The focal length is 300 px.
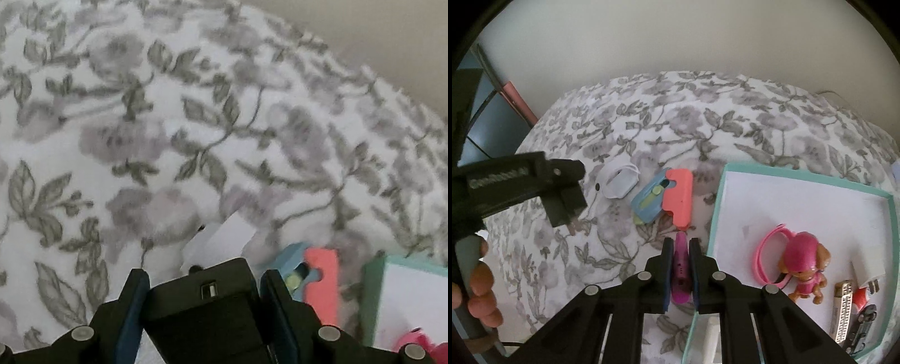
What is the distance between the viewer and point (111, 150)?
0.761 ft

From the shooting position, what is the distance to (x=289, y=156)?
0.268m

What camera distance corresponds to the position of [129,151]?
0.235 metres

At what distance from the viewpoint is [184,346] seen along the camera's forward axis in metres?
0.088

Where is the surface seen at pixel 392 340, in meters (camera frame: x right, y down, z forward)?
(0.154, 0.137, 0.210)

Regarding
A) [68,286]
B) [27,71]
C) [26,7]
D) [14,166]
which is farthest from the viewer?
[26,7]

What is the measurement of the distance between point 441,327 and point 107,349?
1.058ft

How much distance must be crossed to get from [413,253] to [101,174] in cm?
29.6

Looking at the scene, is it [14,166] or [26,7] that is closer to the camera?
[14,166]

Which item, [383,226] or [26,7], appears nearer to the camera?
[383,226]

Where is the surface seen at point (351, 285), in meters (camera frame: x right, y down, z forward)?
(0.110, 0.086, 0.228)

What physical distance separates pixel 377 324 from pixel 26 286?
0.850 ft

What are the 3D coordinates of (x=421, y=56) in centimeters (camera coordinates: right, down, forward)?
(30.3, -19.4, 35.6)

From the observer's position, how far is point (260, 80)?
306mm

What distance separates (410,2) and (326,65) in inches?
6.86

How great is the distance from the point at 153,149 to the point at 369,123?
247 millimetres

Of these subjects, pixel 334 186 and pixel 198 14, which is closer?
pixel 334 186

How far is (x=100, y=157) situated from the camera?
8.94 inches

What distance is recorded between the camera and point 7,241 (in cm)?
17.9

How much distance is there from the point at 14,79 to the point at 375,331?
1.315 ft

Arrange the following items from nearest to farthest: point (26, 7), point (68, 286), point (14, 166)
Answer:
point (68, 286) < point (14, 166) < point (26, 7)

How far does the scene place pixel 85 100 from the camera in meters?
0.249

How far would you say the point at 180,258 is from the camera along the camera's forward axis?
207 millimetres
